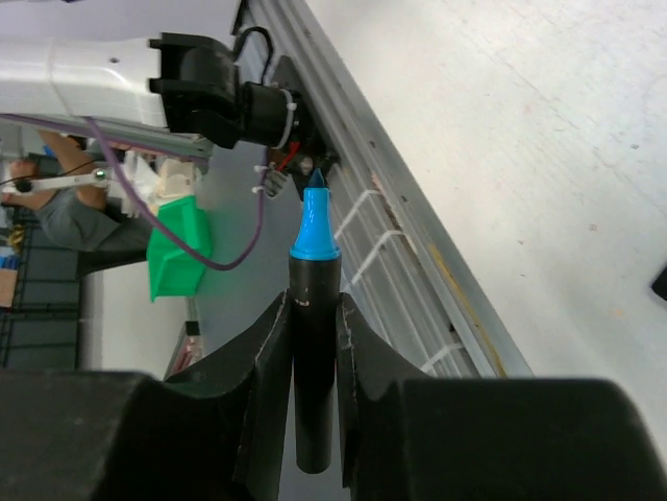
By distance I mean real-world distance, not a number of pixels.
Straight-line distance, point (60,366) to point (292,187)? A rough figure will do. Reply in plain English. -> Going straight from point (60,366) to point (292,187) covers 81 inches.
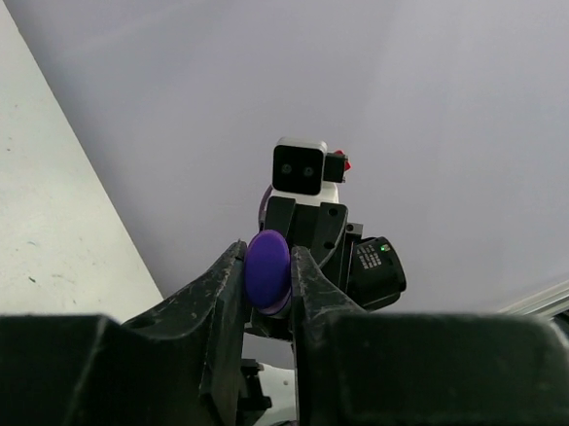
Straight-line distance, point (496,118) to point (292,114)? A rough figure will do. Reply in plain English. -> Going straight from point (496,118) to point (292,114) covers 15 inches.
